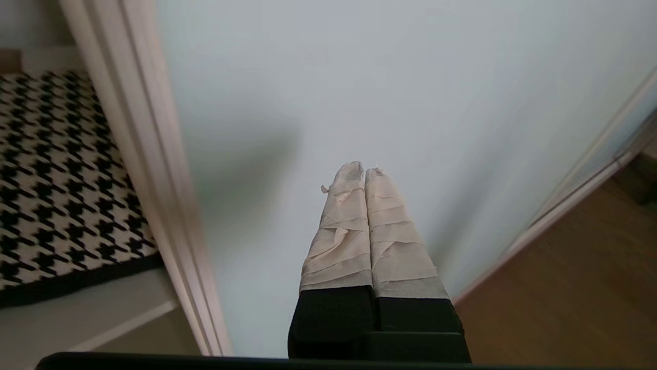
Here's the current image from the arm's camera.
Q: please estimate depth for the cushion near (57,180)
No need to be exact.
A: 307 mm
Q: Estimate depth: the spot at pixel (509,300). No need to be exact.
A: 1064 mm
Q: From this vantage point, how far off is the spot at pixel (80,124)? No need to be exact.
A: 354 mm
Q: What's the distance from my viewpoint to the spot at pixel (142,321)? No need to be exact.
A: 338 mm
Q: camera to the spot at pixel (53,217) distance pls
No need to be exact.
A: 292 mm
